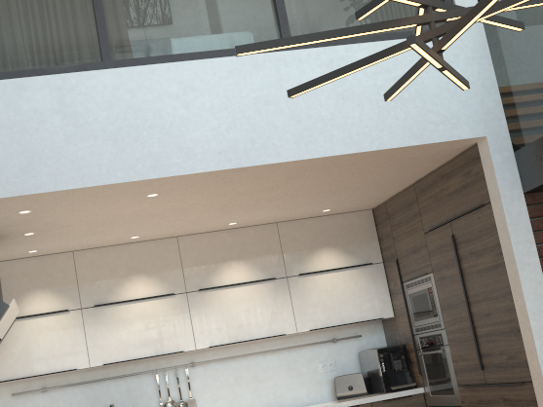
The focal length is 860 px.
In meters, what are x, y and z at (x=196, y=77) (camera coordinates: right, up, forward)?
(-0.45, 0.76, 5.23)

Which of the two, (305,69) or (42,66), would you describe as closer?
(42,66)

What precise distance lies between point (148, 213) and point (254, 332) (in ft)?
5.37

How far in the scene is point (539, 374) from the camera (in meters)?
5.34

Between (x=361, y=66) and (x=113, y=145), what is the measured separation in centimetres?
252

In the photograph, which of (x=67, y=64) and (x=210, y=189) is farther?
(x=210, y=189)

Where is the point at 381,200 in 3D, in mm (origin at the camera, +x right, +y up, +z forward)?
(901, 26, 7206)

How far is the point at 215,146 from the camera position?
16.9 ft

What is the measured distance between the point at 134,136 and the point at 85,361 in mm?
2418

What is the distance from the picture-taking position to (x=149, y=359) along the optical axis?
7.13m

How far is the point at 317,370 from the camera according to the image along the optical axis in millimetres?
7450

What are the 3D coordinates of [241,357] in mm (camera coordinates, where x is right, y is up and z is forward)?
(-258, -1315, 7319)

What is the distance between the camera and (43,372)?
6.61 m

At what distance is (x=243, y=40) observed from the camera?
5.41 metres

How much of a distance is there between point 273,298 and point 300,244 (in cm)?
52

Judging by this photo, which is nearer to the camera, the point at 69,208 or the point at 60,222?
the point at 69,208

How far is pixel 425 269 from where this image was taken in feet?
22.0

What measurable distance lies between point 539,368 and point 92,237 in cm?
326

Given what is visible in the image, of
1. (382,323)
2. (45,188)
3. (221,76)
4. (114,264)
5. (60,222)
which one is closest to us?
(45,188)

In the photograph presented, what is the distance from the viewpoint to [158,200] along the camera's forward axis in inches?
221

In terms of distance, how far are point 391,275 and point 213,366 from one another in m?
1.69

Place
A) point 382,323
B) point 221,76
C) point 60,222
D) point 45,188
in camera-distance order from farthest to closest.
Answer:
point 382,323 → point 60,222 → point 221,76 → point 45,188

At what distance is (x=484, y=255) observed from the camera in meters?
5.80
